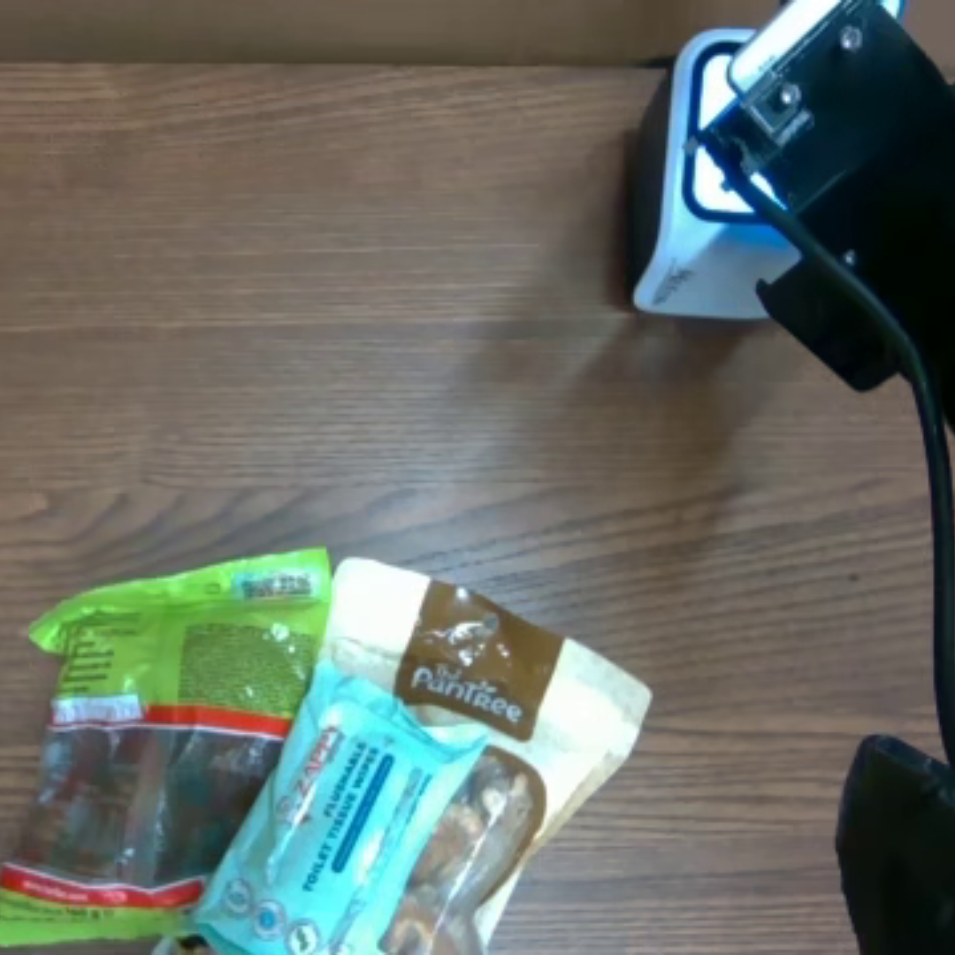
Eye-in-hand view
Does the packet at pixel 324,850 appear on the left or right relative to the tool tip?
The packet at pixel 324,850? left.
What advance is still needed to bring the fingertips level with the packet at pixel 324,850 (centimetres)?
Approximately 17.2 cm.
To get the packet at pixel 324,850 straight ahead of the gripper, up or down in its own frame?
Go down.
